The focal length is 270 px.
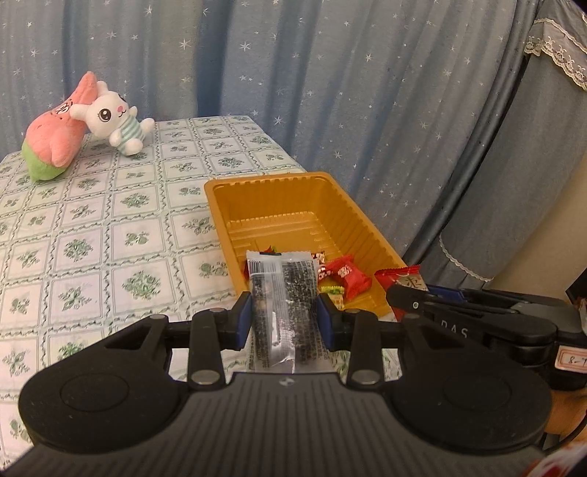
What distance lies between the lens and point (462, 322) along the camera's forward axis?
5.16 inches

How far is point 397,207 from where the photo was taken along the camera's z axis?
1.262 meters

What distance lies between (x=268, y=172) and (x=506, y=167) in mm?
912

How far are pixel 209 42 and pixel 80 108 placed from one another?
436mm

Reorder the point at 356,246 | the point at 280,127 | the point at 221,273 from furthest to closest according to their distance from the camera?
the point at 280,127
the point at 356,246
the point at 221,273

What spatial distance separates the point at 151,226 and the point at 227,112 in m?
0.568

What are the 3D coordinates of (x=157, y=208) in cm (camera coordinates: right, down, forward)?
(-21.0, -3.8, 41.5)

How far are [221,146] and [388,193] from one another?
89.5cm

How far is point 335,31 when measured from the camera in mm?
666

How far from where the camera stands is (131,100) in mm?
687

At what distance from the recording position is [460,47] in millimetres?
725

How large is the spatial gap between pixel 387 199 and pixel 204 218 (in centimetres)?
104.2

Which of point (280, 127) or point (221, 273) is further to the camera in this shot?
point (280, 127)

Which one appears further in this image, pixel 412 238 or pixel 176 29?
pixel 412 238

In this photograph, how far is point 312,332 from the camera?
0.139 metres

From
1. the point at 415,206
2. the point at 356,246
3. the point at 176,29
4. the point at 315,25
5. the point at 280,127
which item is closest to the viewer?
the point at 356,246

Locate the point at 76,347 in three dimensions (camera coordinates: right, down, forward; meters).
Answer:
(-0.244, 0.135, 0.230)

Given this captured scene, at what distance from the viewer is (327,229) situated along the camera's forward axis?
17.84 inches

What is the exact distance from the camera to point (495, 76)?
731 mm

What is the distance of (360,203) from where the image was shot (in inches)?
50.88

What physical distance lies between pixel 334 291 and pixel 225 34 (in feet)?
2.495

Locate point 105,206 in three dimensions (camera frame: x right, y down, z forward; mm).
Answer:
(-307, -44, 394)

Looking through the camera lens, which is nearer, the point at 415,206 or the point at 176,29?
the point at 176,29
